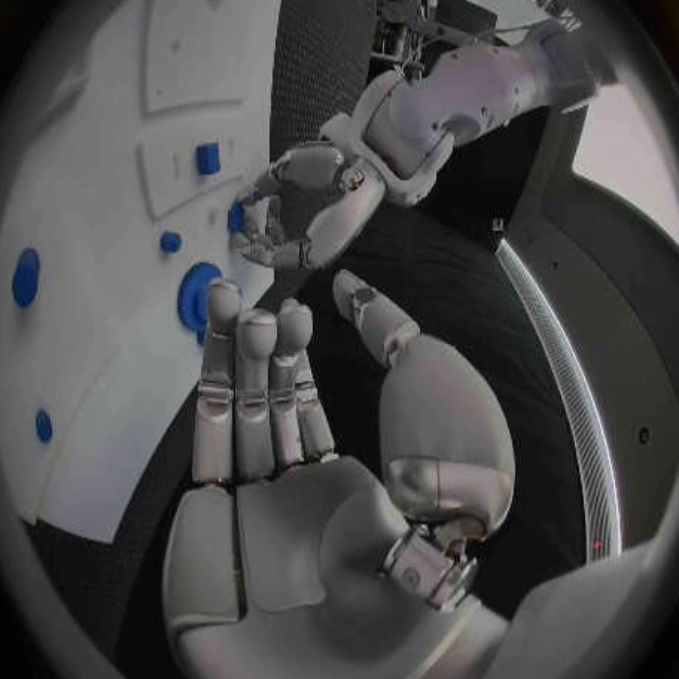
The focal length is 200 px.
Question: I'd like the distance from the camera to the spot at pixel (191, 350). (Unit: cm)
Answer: roughly 18.7 cm

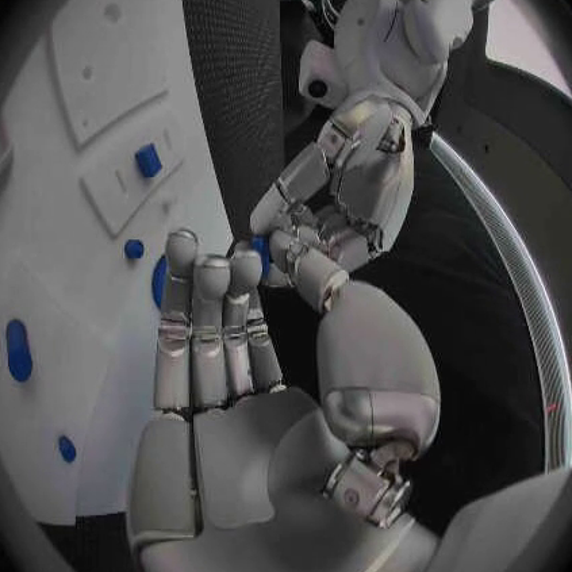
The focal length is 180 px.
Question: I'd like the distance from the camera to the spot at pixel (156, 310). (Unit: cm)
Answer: roughly 17.1 cm

